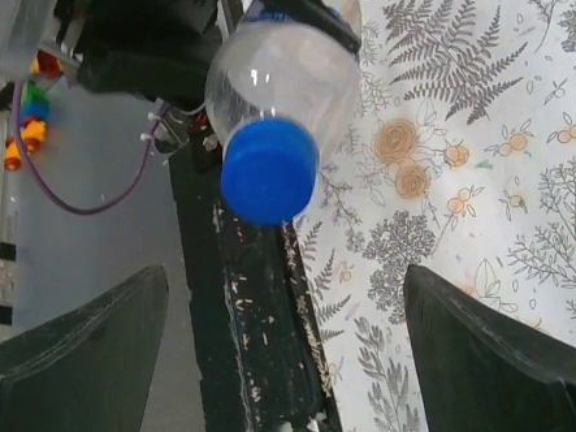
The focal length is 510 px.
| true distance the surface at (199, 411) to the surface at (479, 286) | 28.1 cm |
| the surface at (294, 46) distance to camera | 18.7 cm |
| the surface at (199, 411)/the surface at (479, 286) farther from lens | the surface at (199, 411) |
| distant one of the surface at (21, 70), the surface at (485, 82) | the surface at (485, 82) |
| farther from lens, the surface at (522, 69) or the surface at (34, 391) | the surface at (522, 69) |
